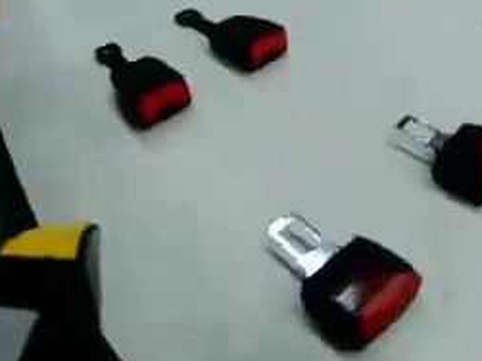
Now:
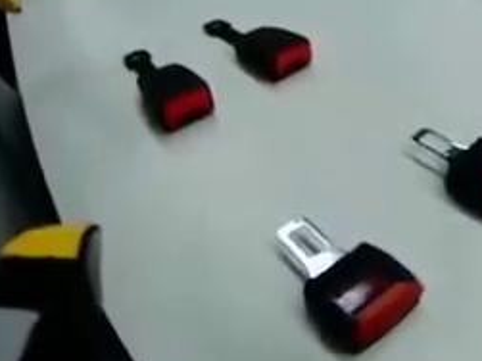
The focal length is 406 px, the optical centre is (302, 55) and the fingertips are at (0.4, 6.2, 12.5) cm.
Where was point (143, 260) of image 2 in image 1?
[131, 261]
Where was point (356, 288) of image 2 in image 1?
[355, 285]
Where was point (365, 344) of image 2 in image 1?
[367, 341]
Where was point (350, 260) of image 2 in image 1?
[345, 255]
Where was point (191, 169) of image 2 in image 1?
[172, 166]
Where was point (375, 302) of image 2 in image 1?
[376, 298]
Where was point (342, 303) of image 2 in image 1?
[343, 301]
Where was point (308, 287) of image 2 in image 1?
[305, 285]
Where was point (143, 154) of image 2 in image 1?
[120, 151]
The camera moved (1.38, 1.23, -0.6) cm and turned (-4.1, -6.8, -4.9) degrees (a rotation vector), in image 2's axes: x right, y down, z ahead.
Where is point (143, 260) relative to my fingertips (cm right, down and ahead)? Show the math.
Match in image 1: (131, 261)
Lens distortion: too large to triangulate
Estimated depth ~ 20.9 cm
Right of the camera ~ -9.6 cm
Down from the camera ~ 12.4 cm
Offset = (right, down, depth) - fingertips = (-9.6, 12.4, 20.9) - (0.4, 6.2, 12.5) = (-10.0, 6.2, 8.4) cm
Between the fingers? no
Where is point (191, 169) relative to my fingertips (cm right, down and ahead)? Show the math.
Match in image 1: (172, 166)
Lens distortion: too large to triangulate
Estimated depth ~ 27.9 cm
Right of the camera ~ -8.1 cm
Down from the camera ~ 8.3 cm
Offset = (right, down, depth) - fingertips = (-8.1, 8.3, 27.9) - (0.4, 6.2, 12.5) = (-8.5, 2.1, 15.4) cm
Between the fingers? no
